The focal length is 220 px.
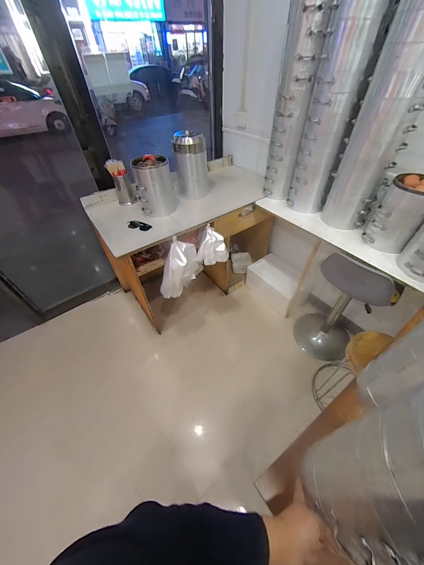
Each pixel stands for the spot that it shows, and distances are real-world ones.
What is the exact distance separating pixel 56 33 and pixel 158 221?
1.04 metres

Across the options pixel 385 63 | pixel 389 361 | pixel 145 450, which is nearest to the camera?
pixel 389 361

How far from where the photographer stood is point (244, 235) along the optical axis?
1.89 metres

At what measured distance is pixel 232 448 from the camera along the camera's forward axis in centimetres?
110.0

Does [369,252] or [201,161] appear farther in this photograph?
[201,161]

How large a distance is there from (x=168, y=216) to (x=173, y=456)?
4.143 feet

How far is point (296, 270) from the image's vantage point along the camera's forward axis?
5.426ft

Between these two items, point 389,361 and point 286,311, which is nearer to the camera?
point 389,361

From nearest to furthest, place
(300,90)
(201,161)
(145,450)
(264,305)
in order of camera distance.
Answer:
1. (300,90)
2. (145,450)
3. (201,161)
4. (264,305)

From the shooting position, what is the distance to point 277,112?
1093 millimetres

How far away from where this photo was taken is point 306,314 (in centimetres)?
158.4

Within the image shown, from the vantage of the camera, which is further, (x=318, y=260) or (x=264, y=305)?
(x=264, y=305)

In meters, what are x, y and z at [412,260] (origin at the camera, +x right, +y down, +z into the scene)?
(0.762, -0.082, 0.833)

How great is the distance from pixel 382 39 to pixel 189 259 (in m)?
1.12

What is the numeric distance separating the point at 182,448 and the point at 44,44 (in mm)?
2168

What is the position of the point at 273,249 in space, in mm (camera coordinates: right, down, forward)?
(487, -258, 1744)

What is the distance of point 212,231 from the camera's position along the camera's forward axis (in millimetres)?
1219

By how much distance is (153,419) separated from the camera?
129.1cm

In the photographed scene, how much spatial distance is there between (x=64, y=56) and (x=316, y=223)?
1.59 m

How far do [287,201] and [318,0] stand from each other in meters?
0.73

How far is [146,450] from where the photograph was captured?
1.12m

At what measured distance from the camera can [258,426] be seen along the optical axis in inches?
45.05

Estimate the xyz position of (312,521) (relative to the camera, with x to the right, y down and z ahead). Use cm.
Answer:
(17.2, 40.8, 37.5)
